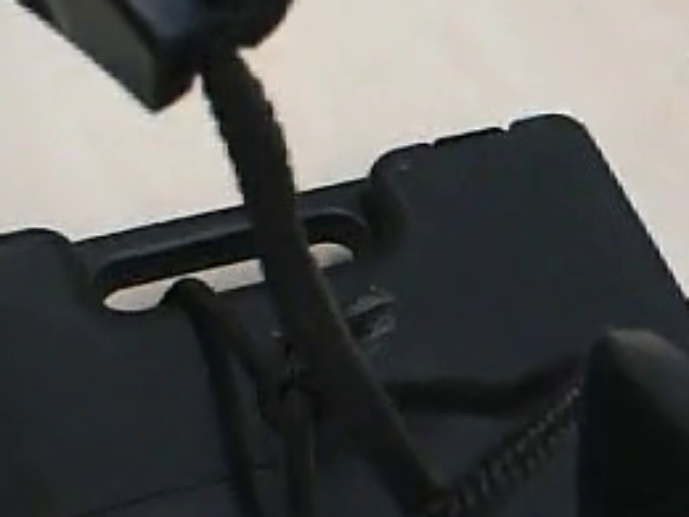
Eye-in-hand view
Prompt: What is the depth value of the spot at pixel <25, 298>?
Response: 402 millimeters

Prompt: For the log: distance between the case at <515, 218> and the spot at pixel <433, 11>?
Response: 156 millimeters

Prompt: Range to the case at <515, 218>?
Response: 440 millimeters

